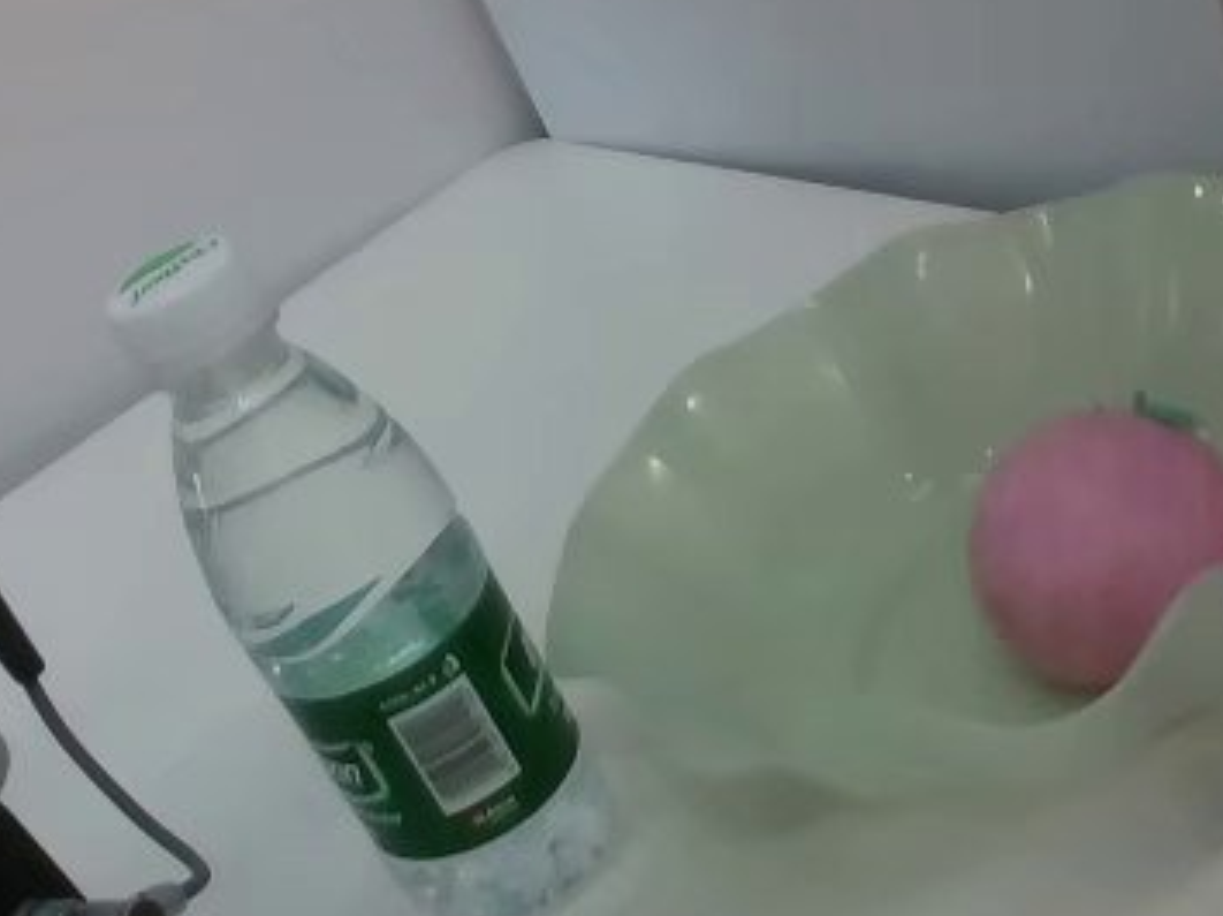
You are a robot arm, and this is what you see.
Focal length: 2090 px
Input: Could you tell me how long the bottle seen at (340, 558) is in the real world in cm?
Output: 17.9 cm
